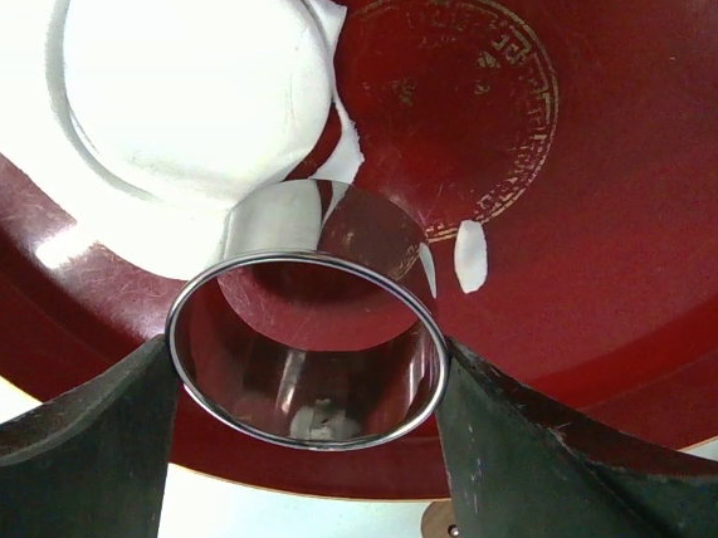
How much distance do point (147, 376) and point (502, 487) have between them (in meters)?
0.073

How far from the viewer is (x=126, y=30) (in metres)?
0.117

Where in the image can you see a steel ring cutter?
(326, 225)

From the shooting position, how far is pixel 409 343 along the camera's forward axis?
16.1cm

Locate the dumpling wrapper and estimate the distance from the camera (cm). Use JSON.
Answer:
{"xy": [195, 81], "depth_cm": 12.6}

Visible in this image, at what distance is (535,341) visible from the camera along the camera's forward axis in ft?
0.649

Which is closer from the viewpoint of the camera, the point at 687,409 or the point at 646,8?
the point at 646,8

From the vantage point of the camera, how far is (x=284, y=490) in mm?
212

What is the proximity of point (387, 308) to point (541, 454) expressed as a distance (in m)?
0.096

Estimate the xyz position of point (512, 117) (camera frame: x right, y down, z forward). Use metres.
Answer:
(0.039, -0.038, 0.142)

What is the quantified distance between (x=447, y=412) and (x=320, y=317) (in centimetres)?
5.7

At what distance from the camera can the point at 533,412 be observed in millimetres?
94

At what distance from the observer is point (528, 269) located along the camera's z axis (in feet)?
0.578

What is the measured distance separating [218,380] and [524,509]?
0.087 meters

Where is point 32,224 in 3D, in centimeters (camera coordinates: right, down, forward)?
(-10.1, -1.4, 15.8)

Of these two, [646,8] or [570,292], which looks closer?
[646,8]

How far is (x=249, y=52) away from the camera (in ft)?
0.401

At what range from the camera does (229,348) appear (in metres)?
0.156

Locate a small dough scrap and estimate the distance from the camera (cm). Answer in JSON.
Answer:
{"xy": [469, 254], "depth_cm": 17.1}
